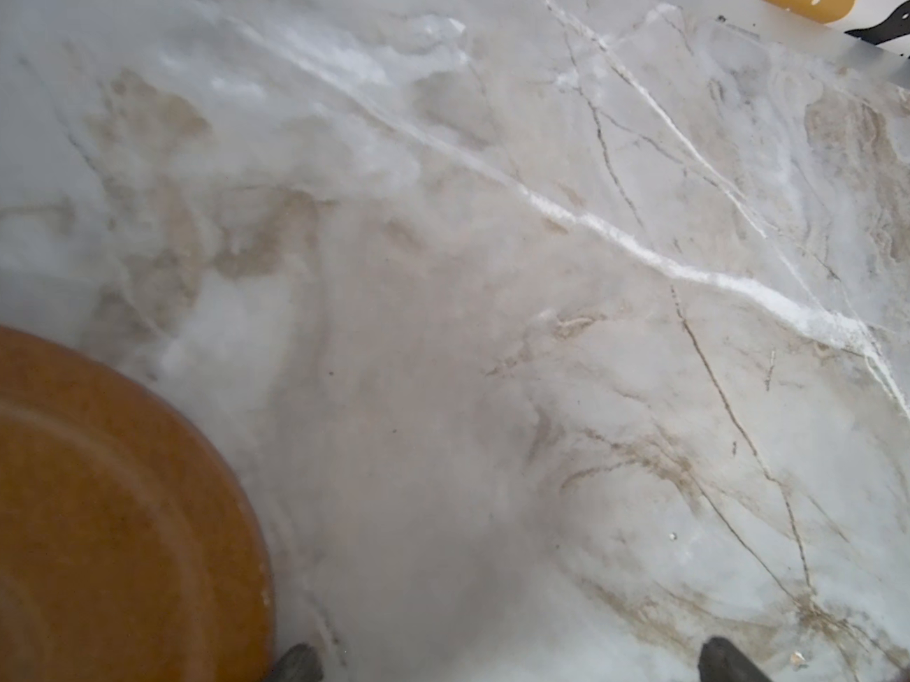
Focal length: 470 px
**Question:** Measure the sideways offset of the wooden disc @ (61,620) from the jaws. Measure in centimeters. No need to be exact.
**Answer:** left: 7 centimeters

